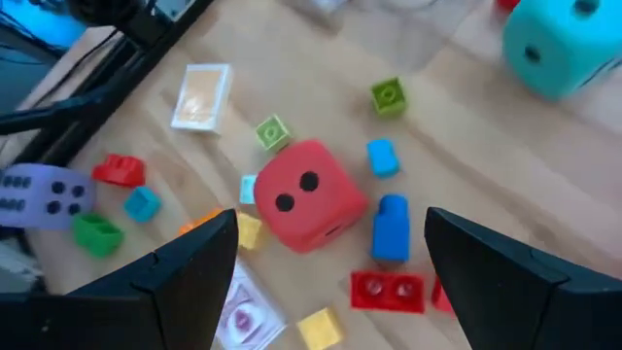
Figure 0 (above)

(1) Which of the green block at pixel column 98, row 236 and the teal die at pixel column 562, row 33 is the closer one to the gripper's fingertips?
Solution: the teal die
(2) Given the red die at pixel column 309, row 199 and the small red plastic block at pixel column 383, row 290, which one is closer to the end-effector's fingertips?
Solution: the red die
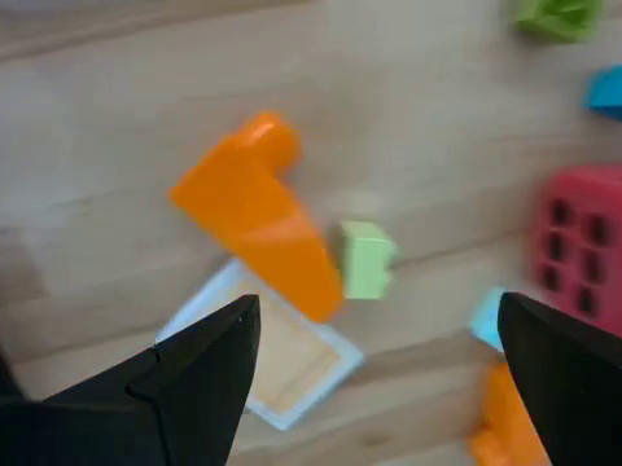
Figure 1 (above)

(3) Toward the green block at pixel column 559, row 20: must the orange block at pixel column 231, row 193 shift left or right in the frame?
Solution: right
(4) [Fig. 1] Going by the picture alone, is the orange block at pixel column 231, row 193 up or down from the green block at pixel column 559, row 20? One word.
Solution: down
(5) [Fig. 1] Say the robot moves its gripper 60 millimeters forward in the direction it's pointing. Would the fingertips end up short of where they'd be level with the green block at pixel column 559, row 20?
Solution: yes
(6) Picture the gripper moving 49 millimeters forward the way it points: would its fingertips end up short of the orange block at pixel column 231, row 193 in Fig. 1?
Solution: yes
